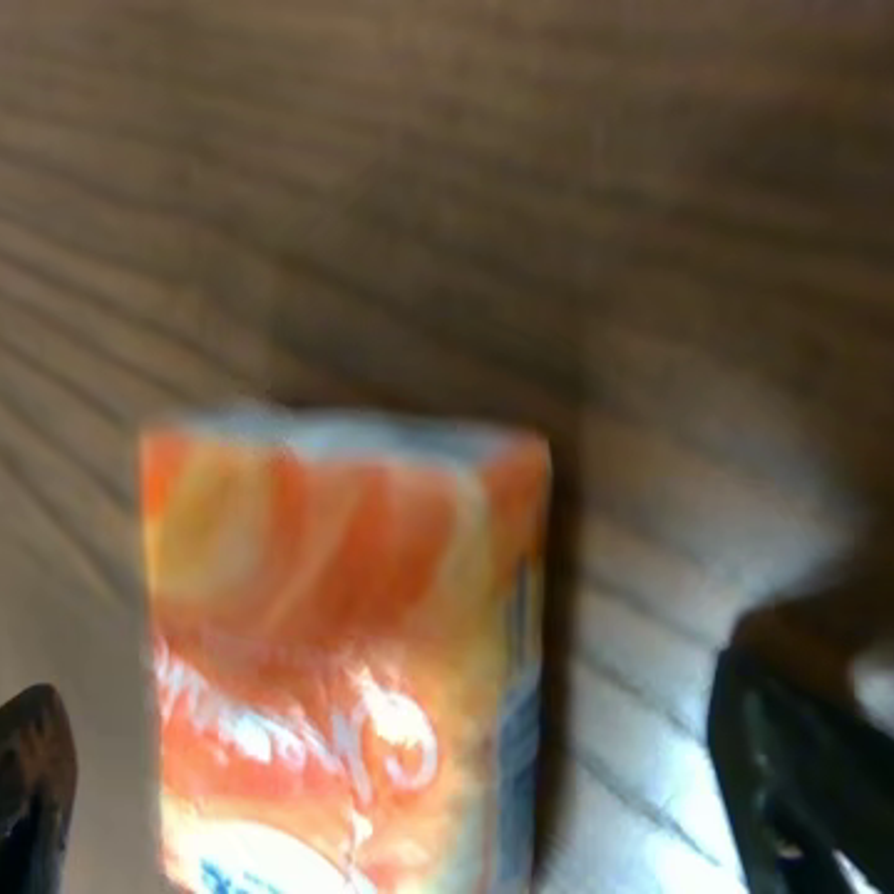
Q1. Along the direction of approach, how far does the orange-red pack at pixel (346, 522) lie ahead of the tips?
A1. 0.006 m

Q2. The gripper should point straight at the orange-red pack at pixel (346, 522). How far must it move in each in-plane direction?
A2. Left by 0.002 m, up by 0.026 m

